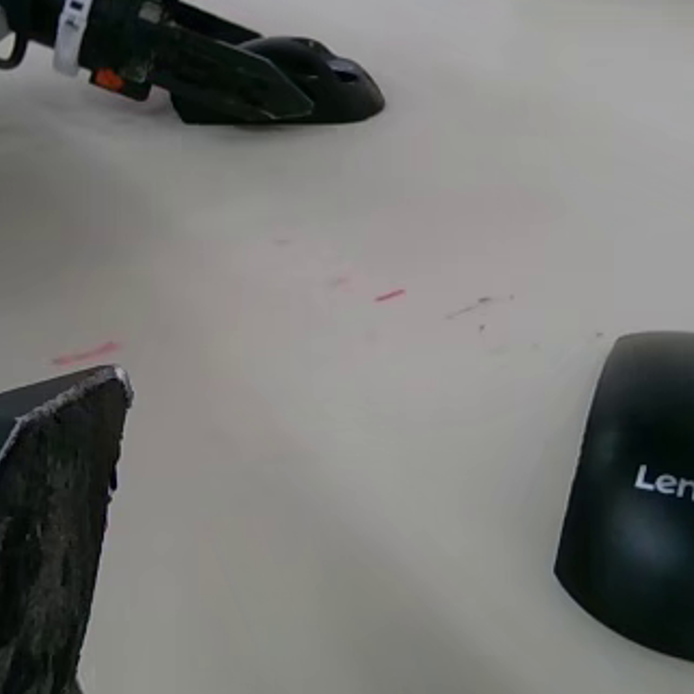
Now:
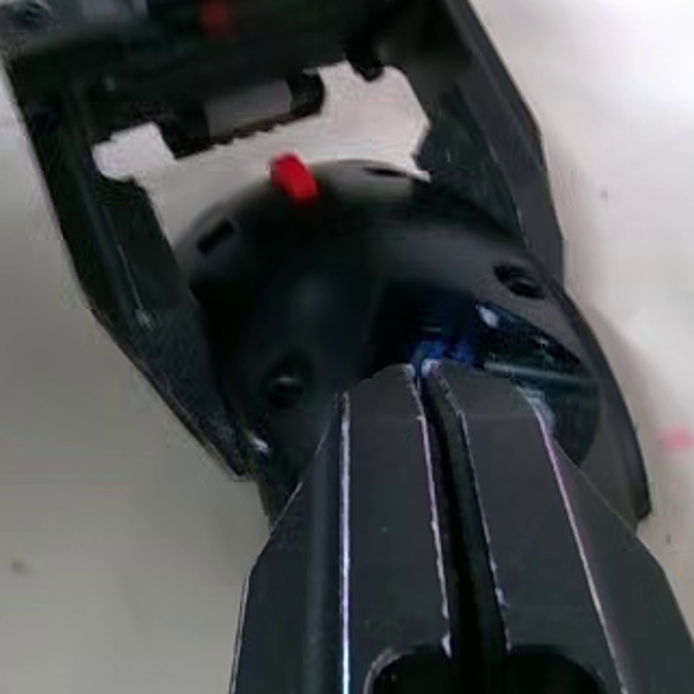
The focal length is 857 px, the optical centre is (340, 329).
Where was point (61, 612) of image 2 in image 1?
out of view
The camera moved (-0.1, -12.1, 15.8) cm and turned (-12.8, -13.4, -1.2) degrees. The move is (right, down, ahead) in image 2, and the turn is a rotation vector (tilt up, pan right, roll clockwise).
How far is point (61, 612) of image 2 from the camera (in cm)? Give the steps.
Match in image 1: out of view, so can't triangulate
Estimated depth ≈ 13.9 cm
